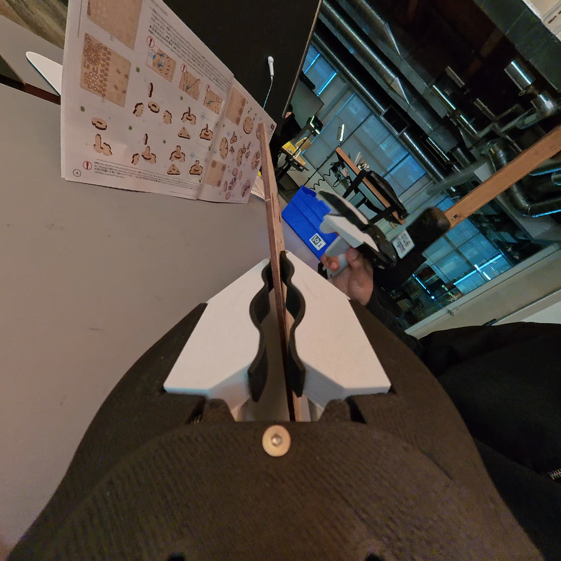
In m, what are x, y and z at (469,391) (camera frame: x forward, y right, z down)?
(0.344, 0.277, 0.162)

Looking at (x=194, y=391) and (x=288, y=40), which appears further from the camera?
(x=288, y=40)

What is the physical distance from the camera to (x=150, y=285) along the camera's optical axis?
0.670 feet

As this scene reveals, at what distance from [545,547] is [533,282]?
4048 mm

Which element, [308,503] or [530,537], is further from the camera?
[530,537]

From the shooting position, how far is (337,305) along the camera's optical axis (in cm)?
9.4

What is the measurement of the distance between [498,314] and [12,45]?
13.453 feet

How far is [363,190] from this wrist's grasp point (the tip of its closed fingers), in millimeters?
1920

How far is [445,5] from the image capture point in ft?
9.560

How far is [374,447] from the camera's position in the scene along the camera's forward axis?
0.162 ft

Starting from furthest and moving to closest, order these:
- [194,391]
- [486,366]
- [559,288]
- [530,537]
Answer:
[559,288] > [486,366] > [530,537] > [194,391]

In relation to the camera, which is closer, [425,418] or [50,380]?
[425,418]

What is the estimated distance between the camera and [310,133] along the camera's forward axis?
12.835 feet

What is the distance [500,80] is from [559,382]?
15.002 feet

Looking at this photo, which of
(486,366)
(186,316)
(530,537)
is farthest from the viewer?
(486,366)

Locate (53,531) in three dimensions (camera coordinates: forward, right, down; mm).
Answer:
(41, -40, 44)

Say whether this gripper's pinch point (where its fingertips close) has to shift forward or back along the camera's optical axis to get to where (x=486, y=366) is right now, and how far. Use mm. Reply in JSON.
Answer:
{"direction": "forward", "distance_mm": 215}

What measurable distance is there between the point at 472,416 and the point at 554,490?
9.7 cm

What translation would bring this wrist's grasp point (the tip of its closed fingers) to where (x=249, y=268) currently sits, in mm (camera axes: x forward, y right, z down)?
(196, -46, -3)

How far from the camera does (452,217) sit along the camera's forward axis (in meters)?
2.612

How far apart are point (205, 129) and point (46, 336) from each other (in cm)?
29.9

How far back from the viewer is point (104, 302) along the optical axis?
167 mm

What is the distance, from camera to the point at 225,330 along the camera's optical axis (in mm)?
82

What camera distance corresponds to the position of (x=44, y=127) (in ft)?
0.766

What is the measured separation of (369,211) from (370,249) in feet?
11.942

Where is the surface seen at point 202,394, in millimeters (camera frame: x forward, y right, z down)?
(63, -21, 31)

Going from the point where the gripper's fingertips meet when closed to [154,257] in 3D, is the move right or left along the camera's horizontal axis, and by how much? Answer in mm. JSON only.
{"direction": "left", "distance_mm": 122}
